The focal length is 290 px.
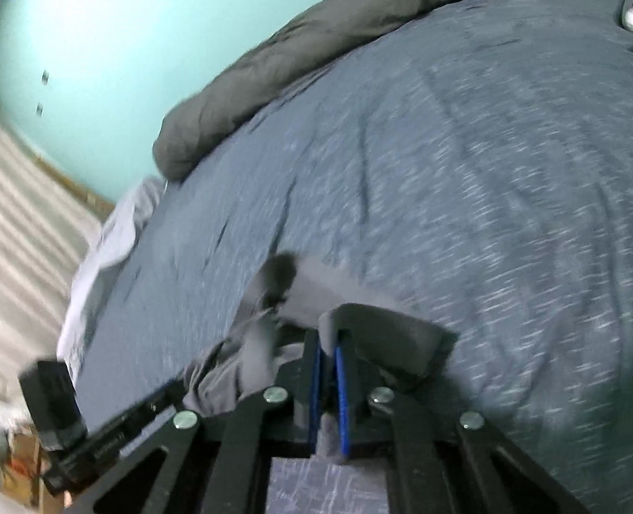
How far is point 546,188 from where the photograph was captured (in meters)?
0.15

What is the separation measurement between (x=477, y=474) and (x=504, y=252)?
0.14 meters

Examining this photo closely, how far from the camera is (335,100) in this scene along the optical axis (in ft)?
1.62

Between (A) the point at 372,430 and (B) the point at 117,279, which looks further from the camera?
(B) the point at 117,279

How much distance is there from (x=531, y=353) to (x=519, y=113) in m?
0.21

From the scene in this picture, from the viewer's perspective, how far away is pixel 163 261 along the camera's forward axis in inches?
24.82

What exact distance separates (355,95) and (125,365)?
2.242 feet

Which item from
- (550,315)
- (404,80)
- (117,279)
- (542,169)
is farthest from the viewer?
(117,279)

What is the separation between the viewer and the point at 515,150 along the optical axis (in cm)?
17.9

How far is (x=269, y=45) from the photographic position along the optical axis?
0.77 metres

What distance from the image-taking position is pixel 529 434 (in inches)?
3.51

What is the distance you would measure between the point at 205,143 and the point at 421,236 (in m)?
0.95

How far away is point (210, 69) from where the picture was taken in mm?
994

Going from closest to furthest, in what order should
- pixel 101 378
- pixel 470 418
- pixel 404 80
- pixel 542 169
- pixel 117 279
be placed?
pixel 470 418 < pixel 542 169 < pixel 404 80 < pixel 101 378 < pixel 117 279

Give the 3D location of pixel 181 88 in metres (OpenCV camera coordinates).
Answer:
(-0.628, -0.781, 1.063)

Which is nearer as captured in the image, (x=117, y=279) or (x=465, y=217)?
(x=465, y=217)

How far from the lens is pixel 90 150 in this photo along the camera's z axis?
1.33m

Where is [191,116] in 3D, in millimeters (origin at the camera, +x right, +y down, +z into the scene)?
(-456, -512, 888)

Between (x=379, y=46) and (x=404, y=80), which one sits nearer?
(x=404, y=80)

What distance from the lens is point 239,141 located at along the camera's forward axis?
0.77 m

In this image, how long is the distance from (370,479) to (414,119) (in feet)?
1.11

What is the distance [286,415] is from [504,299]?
132 mm

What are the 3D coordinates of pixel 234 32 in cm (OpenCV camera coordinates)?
(-33.5, -89.6, 85.8)
